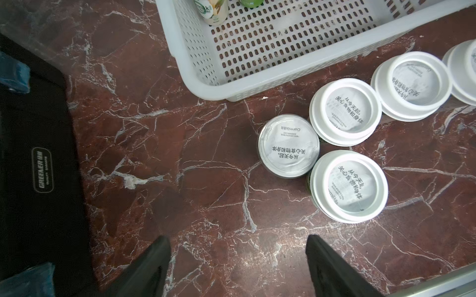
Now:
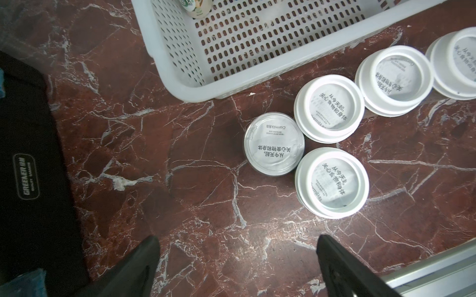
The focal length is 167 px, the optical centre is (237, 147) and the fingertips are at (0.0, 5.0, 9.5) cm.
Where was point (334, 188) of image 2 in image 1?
[350, 191]
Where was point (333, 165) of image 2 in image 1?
[350, 168]
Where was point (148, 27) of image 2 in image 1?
[171, 29]
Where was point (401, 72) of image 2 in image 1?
[417, 78]
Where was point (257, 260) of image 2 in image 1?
[267, 266]
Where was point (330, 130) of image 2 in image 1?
[347, 132]
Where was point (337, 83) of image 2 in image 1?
[353, 86]
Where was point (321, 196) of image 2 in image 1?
[338, 199]
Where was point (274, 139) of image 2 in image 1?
[288, 141]
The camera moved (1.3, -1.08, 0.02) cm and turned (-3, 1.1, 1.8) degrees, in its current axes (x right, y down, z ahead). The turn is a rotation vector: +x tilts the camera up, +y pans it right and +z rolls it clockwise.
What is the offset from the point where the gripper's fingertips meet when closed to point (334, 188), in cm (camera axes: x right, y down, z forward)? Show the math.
Match in image 1: (350, 191)
Lens distortion: small, but non-square pixels can throw off triangulation
Estimated depth ≈ 18.0 cm
Right of the camera ≈ 10.4 cm
Down from the camera ≈ 4.1 cm
Offset = (right, down, depth) − fingertips = (10.4, 4.1, 18.0) − (0.0, 5.0, 9.5) = (10.4, -0.9, 8.5) cm
Is that point where the fingertips would close? no
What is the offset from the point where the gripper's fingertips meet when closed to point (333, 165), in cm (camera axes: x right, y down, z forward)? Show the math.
Match in image 1: (350, 168)
Lens distortion: small
With the camera's turn undone = (350, 168) rotated by (3, -1.1, -1.8) degrees = (345, 156)
Parallax in x = 345 − 333 = 12 px
Pixels from centre = 345 − 237 = 108 px
Depth = (focal length × move right − pixels from centre × move ahead) ÷ parallax = (167 × 1.3 − 108 × 0.02) ÷ 12 = (217.1 − 2.16) ÷ 12 = 214.94 ÷ 12 = 17.9 cm
Right of the camera = (x − centre x) × depth ÷ focal length = (333 − 237) × 17.9 ÷ 167 = 10.3 cm
Down from the camera = (y − centre y) × depth ÷ focal length = (165 − 147) × 17.9 ÷ 167 = 1.9 cm
Offset = (right, down, depth) − fingertips = (10.3, 1.9, 17.9) − (0.0, 5.0, 9.5) = (10.3, -3.1, 8.4) cm
Is that point where the fingertips would close? no
